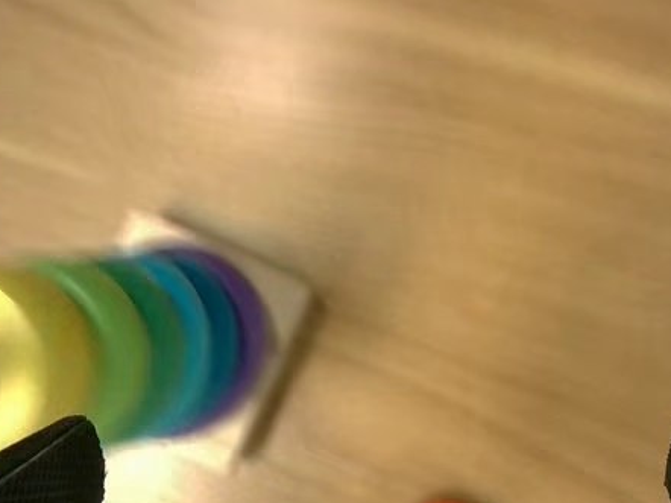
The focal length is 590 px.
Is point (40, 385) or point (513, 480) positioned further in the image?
point (513, 480)

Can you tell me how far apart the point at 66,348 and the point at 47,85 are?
20.3cm

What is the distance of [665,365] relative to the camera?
0.239 metres

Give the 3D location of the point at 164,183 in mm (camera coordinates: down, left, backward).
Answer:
(-32, 79, -281)

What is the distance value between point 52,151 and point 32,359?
0.187 meters

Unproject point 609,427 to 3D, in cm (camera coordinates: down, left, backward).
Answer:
(7.4, -11.5, -24.0)

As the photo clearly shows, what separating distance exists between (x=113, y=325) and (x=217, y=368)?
62 millimetres

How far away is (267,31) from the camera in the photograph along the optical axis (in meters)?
0.279

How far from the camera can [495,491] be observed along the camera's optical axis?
0.805 feet

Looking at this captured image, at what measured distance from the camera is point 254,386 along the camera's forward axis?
0.242m

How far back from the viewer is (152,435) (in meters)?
0.191

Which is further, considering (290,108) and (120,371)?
(290,108)

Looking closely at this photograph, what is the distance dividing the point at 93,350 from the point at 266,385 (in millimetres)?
108

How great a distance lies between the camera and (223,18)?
0.929ft

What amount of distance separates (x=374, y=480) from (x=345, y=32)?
0.202m

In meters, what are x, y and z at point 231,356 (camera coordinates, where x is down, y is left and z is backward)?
(0.038, 0.037, -0.218)

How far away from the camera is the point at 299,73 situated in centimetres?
27.5

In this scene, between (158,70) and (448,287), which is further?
(158,70)

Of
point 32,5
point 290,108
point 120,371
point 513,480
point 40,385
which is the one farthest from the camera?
point 32,5

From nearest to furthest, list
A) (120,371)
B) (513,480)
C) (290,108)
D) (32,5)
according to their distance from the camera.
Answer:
1. (120,371)
2. (513,480)
3. (290,108)
4. (32,5)

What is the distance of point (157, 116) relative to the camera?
0.932 feet

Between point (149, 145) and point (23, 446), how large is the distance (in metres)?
0.218

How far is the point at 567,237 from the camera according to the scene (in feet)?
0.818
